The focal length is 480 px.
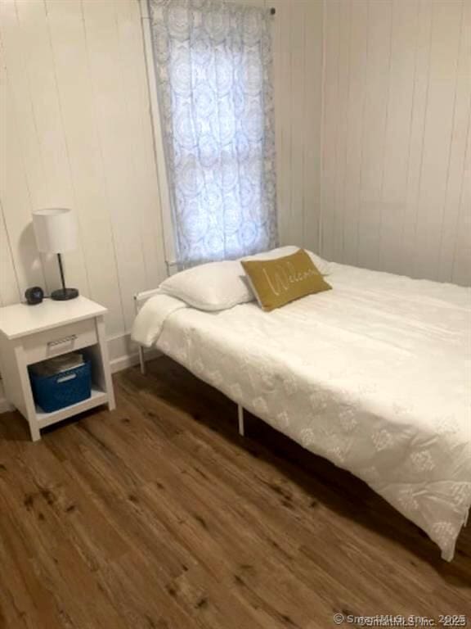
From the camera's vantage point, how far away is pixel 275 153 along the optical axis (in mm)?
3473

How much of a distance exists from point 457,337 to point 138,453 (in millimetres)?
1579

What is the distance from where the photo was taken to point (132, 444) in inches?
93.7

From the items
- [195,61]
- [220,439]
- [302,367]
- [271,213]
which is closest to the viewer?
[302,367]

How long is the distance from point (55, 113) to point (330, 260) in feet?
7.72

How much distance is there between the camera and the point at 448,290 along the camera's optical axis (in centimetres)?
277

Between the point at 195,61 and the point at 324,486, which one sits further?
the point at 195,61

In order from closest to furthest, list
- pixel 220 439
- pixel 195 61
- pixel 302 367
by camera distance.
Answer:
pixel 302 367 < pixel 220 439 < pixel 195 61

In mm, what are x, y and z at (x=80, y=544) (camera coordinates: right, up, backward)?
(-580, -859, -1797)

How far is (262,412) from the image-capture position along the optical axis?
84.1 inches

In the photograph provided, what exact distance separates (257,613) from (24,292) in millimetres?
1981

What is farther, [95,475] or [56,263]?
[56,263]

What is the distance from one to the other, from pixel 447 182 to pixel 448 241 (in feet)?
1.24

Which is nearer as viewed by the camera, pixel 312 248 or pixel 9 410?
pixel 9 410

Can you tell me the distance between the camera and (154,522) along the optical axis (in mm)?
1888

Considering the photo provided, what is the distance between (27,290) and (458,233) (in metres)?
2.65

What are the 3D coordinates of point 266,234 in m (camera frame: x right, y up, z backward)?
(0.23, 0.59, -3.55)

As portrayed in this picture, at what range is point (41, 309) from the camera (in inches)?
99.0

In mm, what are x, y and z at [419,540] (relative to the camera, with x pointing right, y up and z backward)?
(673, -823, -1752)

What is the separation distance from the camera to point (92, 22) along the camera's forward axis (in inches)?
101

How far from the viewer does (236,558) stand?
67.3 inches

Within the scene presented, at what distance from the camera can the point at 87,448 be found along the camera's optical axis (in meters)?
2.36

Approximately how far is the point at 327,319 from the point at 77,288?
58.0 inches
